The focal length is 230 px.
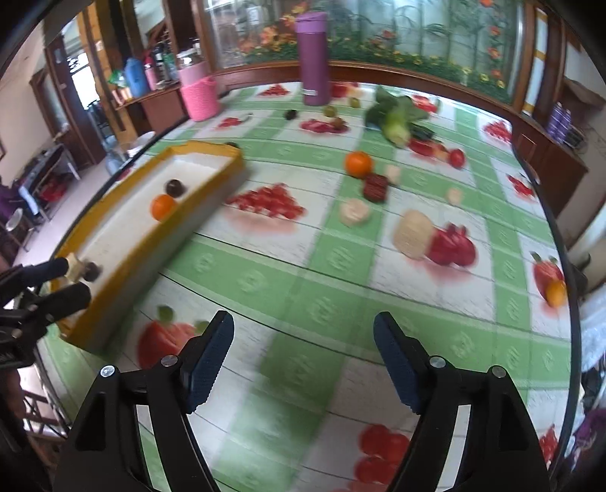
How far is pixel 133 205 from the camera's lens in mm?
288

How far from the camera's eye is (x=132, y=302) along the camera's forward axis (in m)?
0.188

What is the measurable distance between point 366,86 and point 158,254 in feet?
1.779

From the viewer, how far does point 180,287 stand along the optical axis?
0.202m

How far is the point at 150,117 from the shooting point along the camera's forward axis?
4.127ft

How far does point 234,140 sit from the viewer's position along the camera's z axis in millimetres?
360

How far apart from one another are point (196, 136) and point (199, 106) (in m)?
0.100

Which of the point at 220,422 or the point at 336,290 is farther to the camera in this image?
the point at 336,290

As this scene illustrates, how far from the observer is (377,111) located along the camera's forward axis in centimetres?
31.3

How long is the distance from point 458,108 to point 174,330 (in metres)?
0.642

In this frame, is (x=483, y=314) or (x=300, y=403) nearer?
(x=300, y=403)

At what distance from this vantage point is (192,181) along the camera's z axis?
0.979 ft

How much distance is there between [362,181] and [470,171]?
199mm

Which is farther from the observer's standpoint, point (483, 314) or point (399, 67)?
point (399, 67)

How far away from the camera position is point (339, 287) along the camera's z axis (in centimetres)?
19.3

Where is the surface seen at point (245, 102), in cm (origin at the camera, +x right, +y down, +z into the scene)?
(-14.3, -38.4, 49.4)

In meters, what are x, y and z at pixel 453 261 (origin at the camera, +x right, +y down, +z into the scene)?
(0.151, 0.009, 0.197)

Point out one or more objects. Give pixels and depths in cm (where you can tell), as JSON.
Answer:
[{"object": "pink wrapped jar", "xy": [199, 95], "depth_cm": 39.4}, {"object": "purple flask", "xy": [313, 59], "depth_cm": 34.3}, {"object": "yellow-rimmed white tray", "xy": [212, 189], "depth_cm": 23.4}, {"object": "small orange", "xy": [556, 292]}, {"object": "dark red fruit", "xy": [376, 186], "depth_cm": 24.0}]
